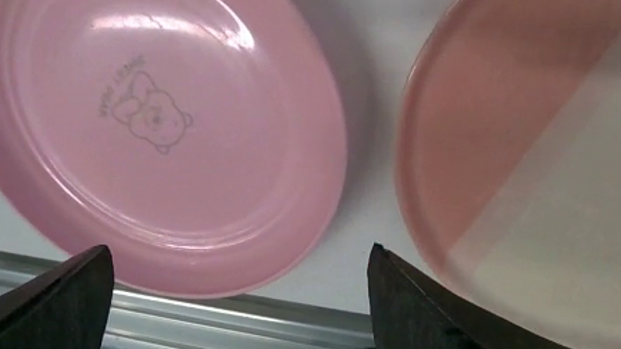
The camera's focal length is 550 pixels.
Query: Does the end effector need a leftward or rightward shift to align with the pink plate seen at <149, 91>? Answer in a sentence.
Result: In the photo, the pink plate seen at <149, 91> is found to the left of the gripper.
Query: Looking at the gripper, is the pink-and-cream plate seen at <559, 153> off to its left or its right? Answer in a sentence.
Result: In the photo, the pink-and-cream plate seen at <559, 153> is found to the right of the gripper.
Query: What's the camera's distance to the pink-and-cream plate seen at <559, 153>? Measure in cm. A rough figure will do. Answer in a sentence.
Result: The estimated depth of the pink-and-cream plate seen at <559, 153> from the camera is 22 cm.
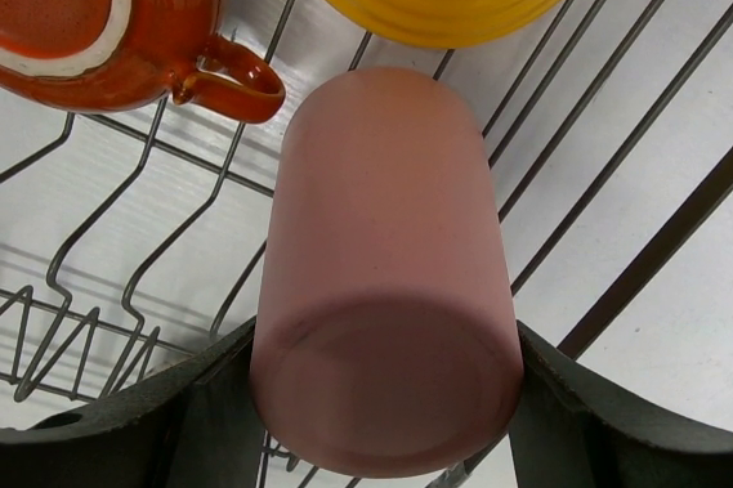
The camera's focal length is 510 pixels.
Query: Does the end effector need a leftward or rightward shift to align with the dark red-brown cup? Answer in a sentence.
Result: In the photo, the dark red-brown cup is found to the left of the gripper.
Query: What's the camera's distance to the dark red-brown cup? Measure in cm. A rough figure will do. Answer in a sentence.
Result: The estimated depth of the dark red-brown cup from the camera is 13 cm.
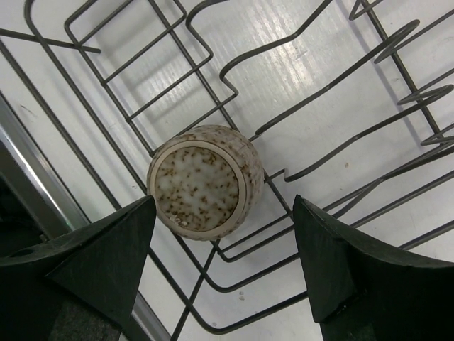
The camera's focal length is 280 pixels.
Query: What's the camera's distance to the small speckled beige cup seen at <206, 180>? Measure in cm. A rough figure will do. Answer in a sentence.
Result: The estimated depth of the small speckled beige cup seen at <206, 180> from the camera is 16 cm.
